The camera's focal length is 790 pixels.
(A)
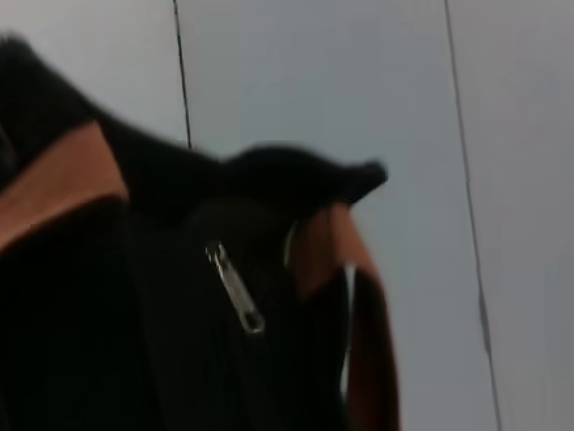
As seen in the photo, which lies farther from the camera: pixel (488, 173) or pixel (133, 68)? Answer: Pixel (133, 68)
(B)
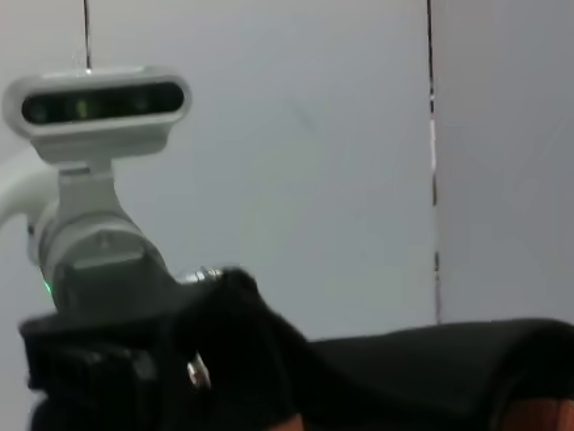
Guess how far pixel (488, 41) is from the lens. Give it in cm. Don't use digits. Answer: Eighty-nine centimetres
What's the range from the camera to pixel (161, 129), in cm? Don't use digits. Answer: Thirty-nine centimetres
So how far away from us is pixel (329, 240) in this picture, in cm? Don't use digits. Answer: Ninety-five centimetres
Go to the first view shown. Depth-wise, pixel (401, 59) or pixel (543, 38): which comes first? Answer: Pixel (543, 38)
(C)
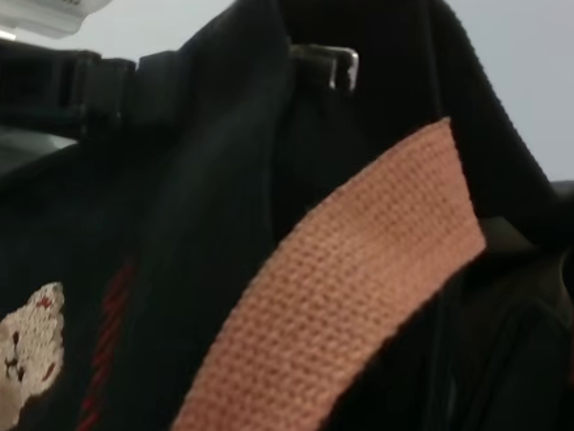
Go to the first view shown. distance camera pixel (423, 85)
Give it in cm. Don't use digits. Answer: Seventy-one centimetres
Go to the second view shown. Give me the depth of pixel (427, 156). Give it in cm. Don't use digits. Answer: Ninety-nine centimetres
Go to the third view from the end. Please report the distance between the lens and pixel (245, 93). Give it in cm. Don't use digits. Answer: Ninety-one centimetres
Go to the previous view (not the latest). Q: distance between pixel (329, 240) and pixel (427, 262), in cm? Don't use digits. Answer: Thirteen centimetres
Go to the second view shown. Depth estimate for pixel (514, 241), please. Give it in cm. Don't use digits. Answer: Eighty-six centimetres
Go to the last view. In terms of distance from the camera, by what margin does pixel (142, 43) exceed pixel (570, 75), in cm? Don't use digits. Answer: Twelve centimetres
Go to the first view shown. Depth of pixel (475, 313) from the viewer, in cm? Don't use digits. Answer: Sixty-six centimetres
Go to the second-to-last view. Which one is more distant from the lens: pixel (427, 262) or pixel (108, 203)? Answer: Pixel (427, 262)
